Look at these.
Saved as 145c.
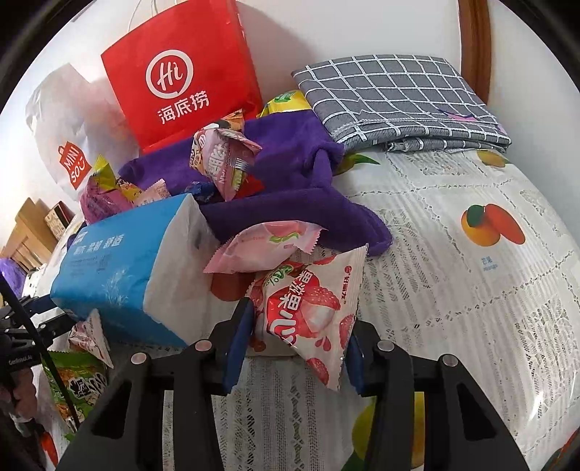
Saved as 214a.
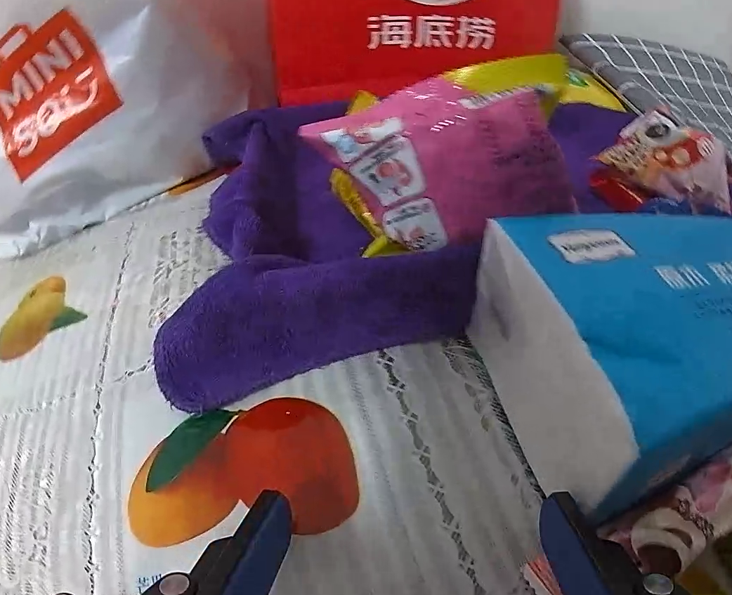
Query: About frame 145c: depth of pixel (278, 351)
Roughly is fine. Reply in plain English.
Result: Pixel (278, 351) lies at roughly 11 cm from the camera.
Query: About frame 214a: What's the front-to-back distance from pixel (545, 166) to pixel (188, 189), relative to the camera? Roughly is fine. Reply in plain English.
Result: Relative to the camera, pixel (188, 189) is deeper than pixel (545, 166) by 14 cm.
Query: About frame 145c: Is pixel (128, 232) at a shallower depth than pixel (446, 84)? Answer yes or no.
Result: Yes.
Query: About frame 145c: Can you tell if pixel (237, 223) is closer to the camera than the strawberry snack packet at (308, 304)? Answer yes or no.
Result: No.
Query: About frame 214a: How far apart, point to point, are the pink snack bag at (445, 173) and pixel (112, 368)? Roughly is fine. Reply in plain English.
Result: The distance separating the pink snack bag at (445, 173) and pixel (112, 368) is roughly 16 cm.
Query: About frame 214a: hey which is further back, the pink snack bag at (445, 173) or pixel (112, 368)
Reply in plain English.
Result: Of the pink snack bag at (445, 173) and pixel (112, 368), the one with the larger depth is pixel (112, 368).
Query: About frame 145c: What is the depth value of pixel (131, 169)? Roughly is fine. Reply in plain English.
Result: The camera is separated from pixel (131, 169) by 30 cm.
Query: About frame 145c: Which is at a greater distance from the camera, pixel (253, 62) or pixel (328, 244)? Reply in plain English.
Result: Looking at pixel (253, 62) and pixel (328, 244), the one further back is pixel (253, 62).
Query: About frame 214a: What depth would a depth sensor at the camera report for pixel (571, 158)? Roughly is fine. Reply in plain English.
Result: The range from the camera to pixel (571, 158) is 30 cm.
